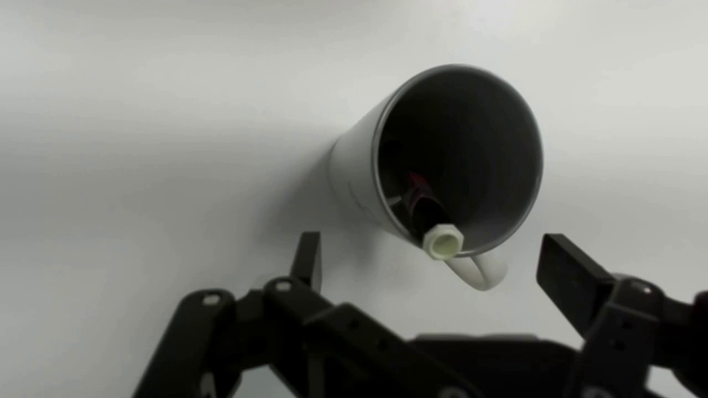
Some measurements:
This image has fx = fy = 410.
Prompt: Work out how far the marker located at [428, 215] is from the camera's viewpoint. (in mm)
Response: 176 mm

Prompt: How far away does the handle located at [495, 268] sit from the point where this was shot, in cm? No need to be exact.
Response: 21 cm

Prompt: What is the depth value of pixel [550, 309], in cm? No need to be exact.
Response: 35 cm

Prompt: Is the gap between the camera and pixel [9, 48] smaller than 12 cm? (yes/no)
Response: no

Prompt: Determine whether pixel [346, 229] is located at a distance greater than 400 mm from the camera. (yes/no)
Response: no

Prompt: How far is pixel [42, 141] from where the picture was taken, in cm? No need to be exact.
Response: 25 cm

